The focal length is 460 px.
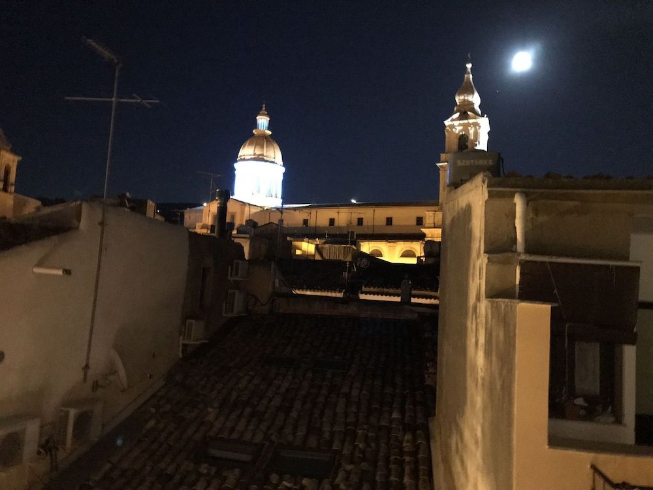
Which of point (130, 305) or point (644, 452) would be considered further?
point (130, 305)

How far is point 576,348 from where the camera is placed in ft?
12.4

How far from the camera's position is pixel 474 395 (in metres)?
4.19

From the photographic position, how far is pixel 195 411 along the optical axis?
25.7 ft

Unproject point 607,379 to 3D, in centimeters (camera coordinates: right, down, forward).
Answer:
(231, 110, 380)

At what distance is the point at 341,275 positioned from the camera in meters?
20.1

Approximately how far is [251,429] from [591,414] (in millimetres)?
5148

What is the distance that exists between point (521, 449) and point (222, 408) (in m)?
5.82

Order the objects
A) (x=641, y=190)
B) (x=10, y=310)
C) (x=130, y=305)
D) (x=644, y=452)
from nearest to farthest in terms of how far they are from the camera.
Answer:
(x=644, y=452) < (x=641, y=190) < (x=10, y=310) < (x=130, y=305)

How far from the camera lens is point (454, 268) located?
5457mm

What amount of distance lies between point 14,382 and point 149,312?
2.72 m

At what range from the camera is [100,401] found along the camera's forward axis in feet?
22.1

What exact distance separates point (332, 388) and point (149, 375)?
10.8ft

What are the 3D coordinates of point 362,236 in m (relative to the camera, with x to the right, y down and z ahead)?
(3.58, -0.87, 45.62)

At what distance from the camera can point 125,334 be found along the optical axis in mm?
7363

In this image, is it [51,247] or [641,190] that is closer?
[641,190]

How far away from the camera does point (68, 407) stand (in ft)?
20.0

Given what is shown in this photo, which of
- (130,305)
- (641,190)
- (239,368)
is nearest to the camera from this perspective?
(641,190)

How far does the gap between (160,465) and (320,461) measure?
2.29 metres

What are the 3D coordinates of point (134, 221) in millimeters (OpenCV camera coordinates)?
(-3087, -384, 7434)

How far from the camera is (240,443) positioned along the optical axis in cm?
704

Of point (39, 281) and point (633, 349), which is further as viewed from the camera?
point (39, 281)

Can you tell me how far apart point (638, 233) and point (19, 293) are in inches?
268
